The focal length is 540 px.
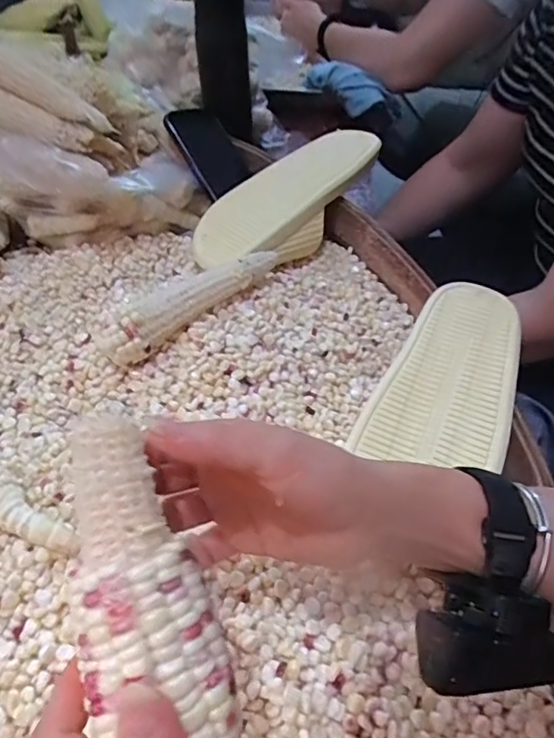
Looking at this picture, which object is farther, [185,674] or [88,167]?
[88,167]

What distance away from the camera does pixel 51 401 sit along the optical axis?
454 millimetres

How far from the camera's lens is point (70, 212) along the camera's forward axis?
0.575 metres

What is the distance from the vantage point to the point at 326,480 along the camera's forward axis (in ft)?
0.736

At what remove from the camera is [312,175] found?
637 millimetres

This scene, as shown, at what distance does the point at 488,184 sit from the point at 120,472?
2.496 feet

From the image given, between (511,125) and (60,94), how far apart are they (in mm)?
530

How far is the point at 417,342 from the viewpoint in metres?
0.482

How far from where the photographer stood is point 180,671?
0.606ft

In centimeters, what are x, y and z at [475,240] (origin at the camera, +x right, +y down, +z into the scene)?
(33.5, -21.8, 91.1)

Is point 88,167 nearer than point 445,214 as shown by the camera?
Yes

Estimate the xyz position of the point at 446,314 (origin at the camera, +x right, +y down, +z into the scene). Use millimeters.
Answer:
(147, -47, 469)

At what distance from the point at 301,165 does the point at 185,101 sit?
20.5 centimetres

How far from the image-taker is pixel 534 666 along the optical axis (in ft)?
0.790

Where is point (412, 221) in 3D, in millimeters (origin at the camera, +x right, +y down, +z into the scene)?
(232, -251, 922)

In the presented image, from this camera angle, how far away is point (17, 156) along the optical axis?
51.5 cm

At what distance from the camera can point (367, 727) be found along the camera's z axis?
295 mm

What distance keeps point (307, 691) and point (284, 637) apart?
0.105ft

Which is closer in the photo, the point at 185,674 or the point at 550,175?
the point at 185,674

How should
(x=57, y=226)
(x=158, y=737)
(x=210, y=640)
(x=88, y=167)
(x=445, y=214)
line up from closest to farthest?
(x=158, y=737) → (x=210, y=640) → (x=88, y=167) → (x=57, y=226) → (x=445, y=214)

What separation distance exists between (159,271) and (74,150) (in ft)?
0.458

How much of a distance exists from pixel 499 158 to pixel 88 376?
615mm

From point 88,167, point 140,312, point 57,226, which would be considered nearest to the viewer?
point 140,312
